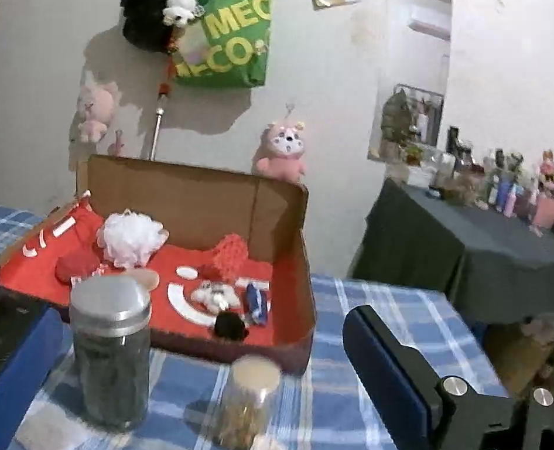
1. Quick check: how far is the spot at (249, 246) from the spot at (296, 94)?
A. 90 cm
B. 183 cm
A
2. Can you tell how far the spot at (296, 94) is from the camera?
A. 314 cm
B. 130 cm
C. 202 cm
B
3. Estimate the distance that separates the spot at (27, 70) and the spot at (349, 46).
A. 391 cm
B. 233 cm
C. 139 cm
C
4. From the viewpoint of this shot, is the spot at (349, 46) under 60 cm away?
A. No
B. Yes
A
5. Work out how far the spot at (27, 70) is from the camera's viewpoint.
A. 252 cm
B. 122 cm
B
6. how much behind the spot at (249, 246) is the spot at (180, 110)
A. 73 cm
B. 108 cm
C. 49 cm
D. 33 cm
A
